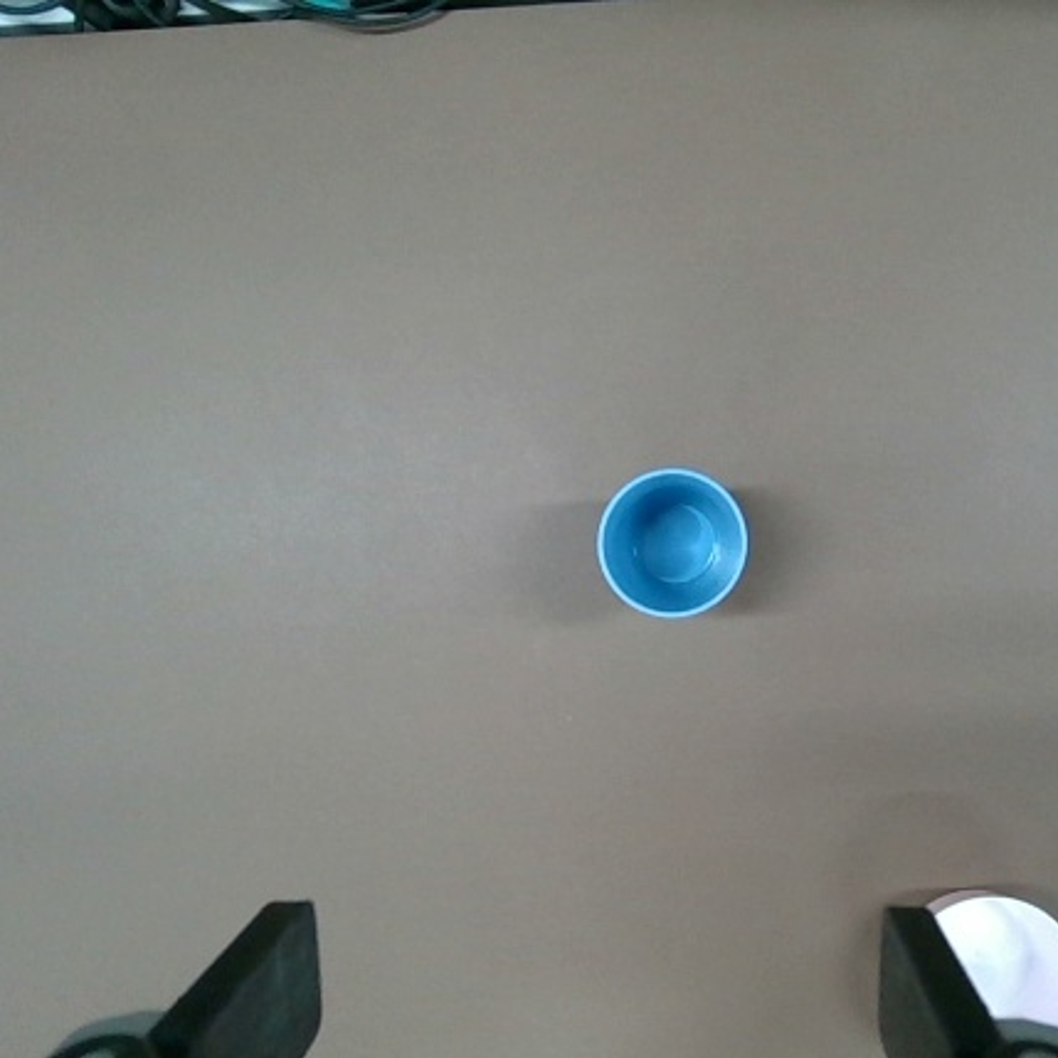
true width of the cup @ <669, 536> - 8.7 cm
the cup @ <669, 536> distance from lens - 61.6 cm
